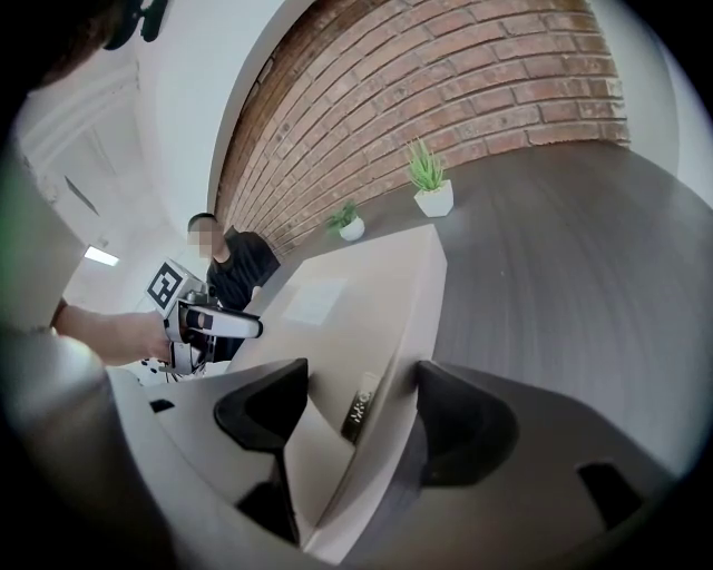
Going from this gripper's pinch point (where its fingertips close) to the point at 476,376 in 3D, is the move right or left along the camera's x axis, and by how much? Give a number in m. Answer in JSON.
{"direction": "right", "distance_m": 0.054}

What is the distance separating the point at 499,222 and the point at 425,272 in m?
0.171

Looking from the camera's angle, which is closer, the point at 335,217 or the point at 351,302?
the point at 351,302

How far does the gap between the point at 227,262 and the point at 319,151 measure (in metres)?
0.773

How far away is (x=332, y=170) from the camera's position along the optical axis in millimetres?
596

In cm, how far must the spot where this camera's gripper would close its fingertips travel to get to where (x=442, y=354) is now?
7.6

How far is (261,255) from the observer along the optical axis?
894mm

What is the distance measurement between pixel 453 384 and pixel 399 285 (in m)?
0.067

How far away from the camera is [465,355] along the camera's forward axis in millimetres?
113

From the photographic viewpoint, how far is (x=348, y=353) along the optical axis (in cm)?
9.7

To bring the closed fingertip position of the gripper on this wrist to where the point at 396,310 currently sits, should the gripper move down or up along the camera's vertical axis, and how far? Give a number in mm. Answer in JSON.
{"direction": "up", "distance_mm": 35}

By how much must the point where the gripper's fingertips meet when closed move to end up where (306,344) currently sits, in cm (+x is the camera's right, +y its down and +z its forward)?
(-3.4, -0.5, 1.0)

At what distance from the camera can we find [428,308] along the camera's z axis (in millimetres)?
109

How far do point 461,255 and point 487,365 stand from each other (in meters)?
0.129

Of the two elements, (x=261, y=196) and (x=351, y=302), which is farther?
(x=261, y=196)

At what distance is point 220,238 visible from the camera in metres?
0.752

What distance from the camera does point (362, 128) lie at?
0.432 meters

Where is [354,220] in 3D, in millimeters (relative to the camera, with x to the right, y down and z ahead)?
(-18, -132, 363)

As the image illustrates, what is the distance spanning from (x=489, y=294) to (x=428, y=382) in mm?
112

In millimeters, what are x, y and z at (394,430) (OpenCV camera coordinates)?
(18, 85, 75)

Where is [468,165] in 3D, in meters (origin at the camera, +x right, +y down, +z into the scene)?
(0.294, -0.319, 0.368)

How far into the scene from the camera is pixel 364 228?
0.426m

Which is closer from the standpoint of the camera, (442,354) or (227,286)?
(442,354)

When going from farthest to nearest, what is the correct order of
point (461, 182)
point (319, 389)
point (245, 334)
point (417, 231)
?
point (461, 182)
point (245, 334)
point (417, 231)
point (319, 389)

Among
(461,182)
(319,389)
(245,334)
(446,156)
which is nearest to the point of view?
(319,389)

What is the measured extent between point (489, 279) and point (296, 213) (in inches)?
37.86

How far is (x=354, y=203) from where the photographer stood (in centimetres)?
67.5
